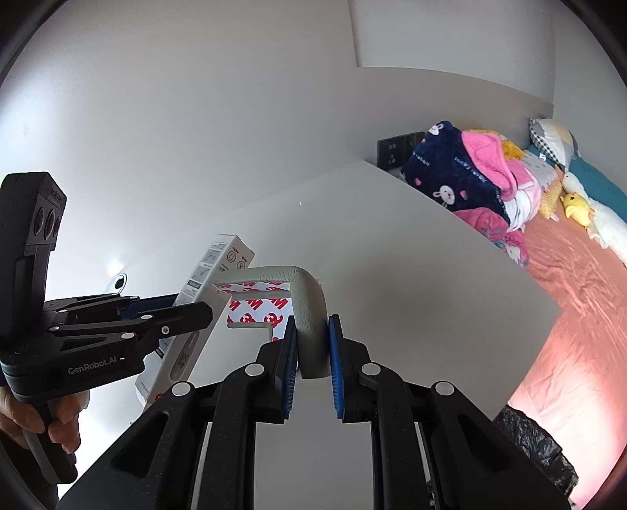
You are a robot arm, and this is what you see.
- Taking depth into account, what's the distance between the grey L-shaped corner guard at [310, 310] and the spot at [354, 327]?
- Somewhere around 15.7 cm.
- Estimate the distance between the camera and the grey L-shaped corner guard at [310, 310].
- Roughly 11.1 cm.
- Estimate, in the real 3D scene, the distance from the spot at [222, 91] to the spot at [378, 95].
- That's roughly 32.4 cm.
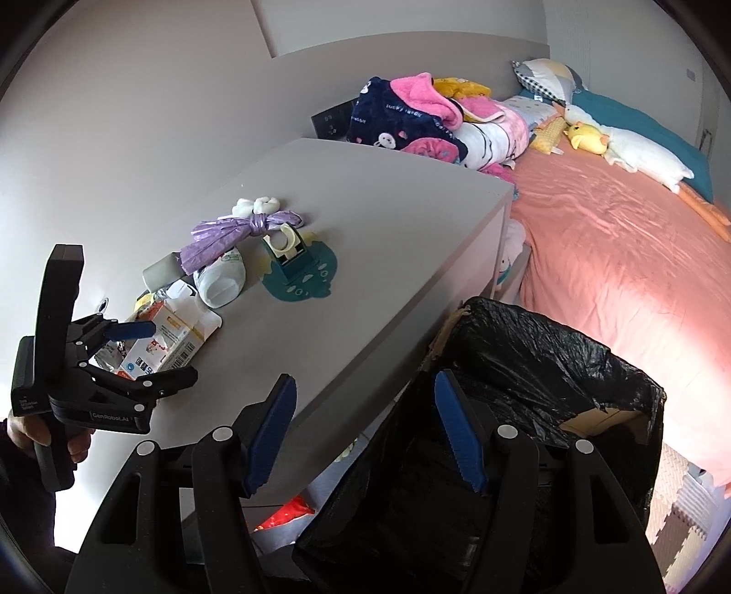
- Taking depth into account, what's the distance between the black-lined bin at [548, 365] and the grey dresser at [365, 228]?
- Somewhere around 28.3 cm.
- Estimate the distance between the camera and the black-lined bin at [548, 365].
- Roughly 29.6 cm.
- Estimate, in the real 3D scene, the distance from the spot at [169, 208] to the spot at [140, 326].
- That's roughly 35.3 cm.
